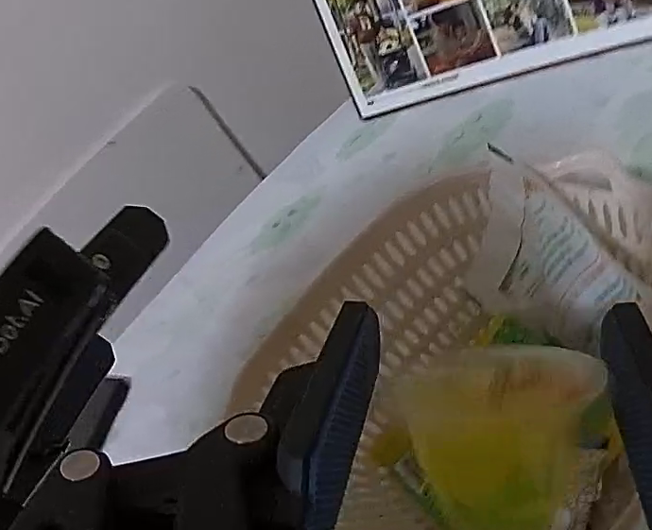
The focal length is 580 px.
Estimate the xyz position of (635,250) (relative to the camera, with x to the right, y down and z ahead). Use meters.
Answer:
(0.102, -0.003, 0.174)

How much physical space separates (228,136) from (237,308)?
1.945 ft

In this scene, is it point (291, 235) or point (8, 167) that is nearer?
point (291, 235)

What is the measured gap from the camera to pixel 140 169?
89.5cm

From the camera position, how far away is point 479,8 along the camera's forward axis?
397 millimetres

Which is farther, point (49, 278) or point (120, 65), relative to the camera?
point (120, 65)

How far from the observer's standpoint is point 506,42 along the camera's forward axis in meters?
0.400

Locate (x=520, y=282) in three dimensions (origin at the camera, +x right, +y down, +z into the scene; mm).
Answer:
(80, 8, 233)

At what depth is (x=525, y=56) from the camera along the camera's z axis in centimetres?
39.7

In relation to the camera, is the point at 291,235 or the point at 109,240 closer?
the point at 109,240

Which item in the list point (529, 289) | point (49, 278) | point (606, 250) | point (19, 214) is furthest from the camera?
point (19, 214)

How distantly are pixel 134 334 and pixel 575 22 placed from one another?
0.436m

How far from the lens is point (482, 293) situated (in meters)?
0.256

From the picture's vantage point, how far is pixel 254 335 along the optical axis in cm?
38.0

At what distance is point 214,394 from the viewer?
1.194ft

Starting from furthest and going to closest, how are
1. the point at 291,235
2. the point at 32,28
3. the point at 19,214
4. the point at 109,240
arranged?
the point at 19,214, the point at 32,28, the point at 291,235, the point at 109,240

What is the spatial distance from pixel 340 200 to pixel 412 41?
0.144m

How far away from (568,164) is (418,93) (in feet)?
0.933

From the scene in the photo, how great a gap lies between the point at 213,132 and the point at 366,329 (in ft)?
2.859

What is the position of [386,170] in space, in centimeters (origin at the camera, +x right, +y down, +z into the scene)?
(4.4, -7.0, 42.4)

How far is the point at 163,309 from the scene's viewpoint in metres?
0.484

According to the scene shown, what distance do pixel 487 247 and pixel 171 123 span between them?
0.755 metres

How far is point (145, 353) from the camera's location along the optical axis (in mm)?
454
